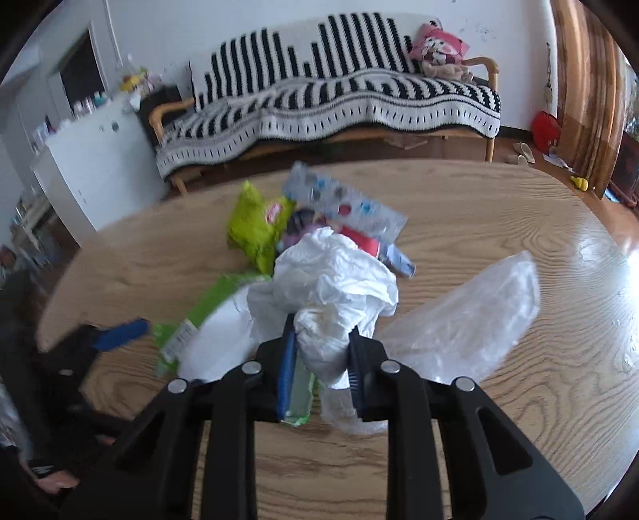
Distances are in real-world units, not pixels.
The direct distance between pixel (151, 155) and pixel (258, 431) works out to 1.944 metres.
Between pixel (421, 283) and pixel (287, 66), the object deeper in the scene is pixel (287, 66).
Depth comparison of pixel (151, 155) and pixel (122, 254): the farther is pixel (151, 155).
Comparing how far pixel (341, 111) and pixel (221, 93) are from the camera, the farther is pixel (221, 93).
